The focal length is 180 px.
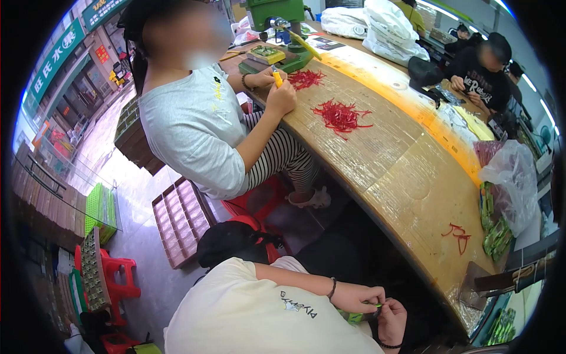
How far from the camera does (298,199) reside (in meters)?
0.960

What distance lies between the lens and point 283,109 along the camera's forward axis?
458 mm

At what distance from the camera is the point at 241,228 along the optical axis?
0.693 meters

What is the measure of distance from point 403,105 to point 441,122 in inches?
6.04

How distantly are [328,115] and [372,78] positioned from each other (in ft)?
0.952

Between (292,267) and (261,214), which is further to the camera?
(261,214)

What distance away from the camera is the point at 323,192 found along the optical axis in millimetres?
995

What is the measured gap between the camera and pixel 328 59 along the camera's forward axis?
0.625 metres

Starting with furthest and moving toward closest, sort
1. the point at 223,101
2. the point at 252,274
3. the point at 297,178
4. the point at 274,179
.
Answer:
the point at 274,179 > the point at 297,178 > the point at 223,101 > the point at 252,274

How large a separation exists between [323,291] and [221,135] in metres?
0.434

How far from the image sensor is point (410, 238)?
304 mm

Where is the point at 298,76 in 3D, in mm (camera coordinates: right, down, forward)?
(31, -385, 569)

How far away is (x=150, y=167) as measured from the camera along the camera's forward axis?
75.8 centimetres

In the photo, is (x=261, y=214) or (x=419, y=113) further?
(x=261, y=214)

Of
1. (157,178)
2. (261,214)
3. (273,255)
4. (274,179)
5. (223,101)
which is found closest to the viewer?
(223,101)

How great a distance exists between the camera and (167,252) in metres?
1.112

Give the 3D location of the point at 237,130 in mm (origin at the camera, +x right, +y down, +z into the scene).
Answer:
(-146, -147, 474)

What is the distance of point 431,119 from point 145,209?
87.44 inches

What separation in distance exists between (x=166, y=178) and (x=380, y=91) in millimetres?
1924

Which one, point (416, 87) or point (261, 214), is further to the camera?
point (261, 214)

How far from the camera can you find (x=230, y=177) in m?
0.451

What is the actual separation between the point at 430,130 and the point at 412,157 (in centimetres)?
15.5

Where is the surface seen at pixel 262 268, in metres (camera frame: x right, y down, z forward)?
(-0.059, 0.182, 0.354)
